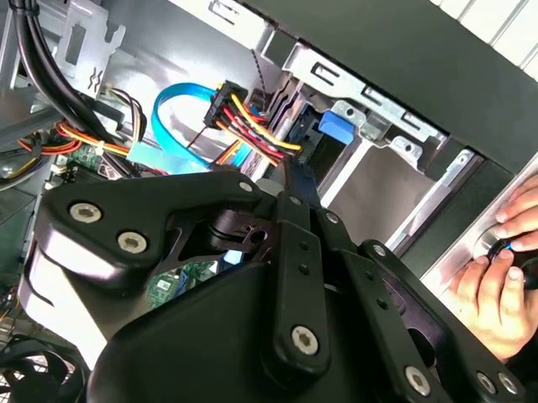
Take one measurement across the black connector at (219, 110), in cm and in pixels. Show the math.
Physical size ~ 2.5 cm
Edges: (208, 126), (238, 85)
Size in pixels = sqrt((238 - 208)**2 + (126 - 85)**2) = 51 px
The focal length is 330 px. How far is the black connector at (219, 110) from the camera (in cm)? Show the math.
Distance = focal length * physical size / size in pixels = 330 * 2.5 / 51 = 16.2 cm
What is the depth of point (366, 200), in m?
0.266
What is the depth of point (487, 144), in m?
0.149
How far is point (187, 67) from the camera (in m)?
0.291
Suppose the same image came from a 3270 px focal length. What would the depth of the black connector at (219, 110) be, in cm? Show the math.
Distance = focal length * physical size / size in pixels = 3270 * 2.5 / 51 = 160.3 cm
